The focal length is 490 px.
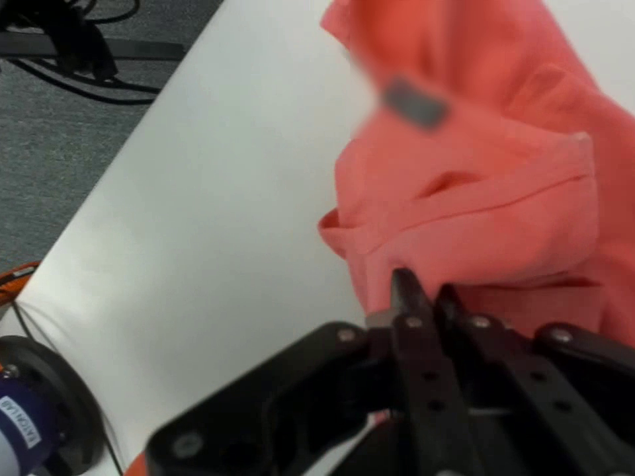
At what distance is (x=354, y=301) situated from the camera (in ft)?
1.073

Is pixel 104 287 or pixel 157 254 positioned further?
pixel 104 287

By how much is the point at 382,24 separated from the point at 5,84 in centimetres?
152.3

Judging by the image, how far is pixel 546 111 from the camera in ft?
0.715

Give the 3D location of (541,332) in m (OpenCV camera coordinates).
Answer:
(0.056, 0.024, 0.121)

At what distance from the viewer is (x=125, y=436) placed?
0.470 m

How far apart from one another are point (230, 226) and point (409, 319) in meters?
0.236

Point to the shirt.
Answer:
(542, 218)

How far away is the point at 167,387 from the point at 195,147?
0.218 m

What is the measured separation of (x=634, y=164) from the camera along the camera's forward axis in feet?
0.701

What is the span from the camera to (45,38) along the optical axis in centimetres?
37.9

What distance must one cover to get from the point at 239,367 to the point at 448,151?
265 mm

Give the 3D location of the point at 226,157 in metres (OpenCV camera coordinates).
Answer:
(-0.061, -0.055, 0.328)

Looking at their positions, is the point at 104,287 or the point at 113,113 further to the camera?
the point at 113,113

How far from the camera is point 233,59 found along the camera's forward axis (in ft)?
0.996

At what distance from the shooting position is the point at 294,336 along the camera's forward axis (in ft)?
1.168

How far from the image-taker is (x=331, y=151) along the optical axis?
0.300m

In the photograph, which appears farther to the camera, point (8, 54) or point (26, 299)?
point (26, 299)
